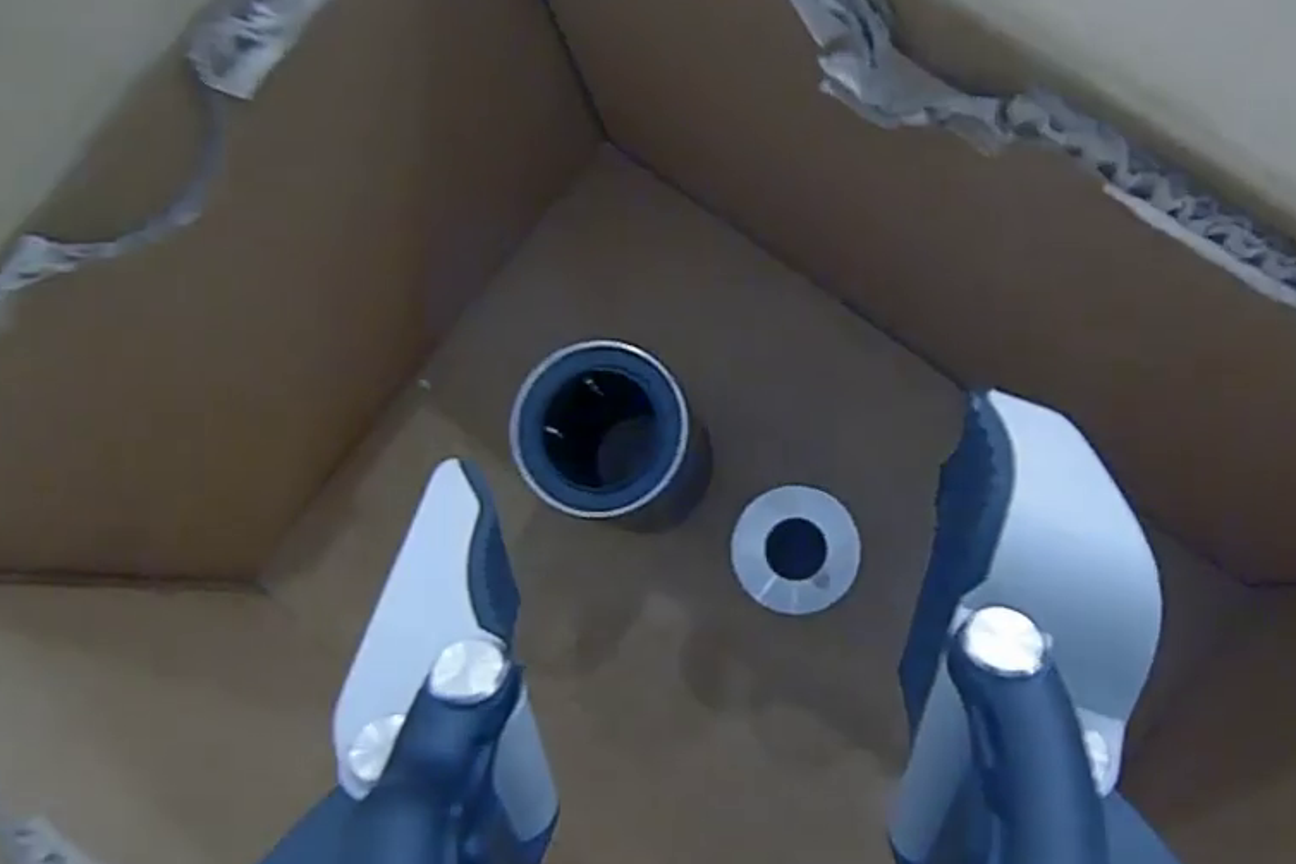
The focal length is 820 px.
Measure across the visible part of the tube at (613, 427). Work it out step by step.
Real size ≈ 4.9 cm
Endpoints: (593, 519), (631, 346)
Apparent size = √((631 - 593)² + (519 - 346)²) = 177 px
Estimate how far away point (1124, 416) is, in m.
0.227
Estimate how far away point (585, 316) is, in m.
0.309
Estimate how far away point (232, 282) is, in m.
0.212
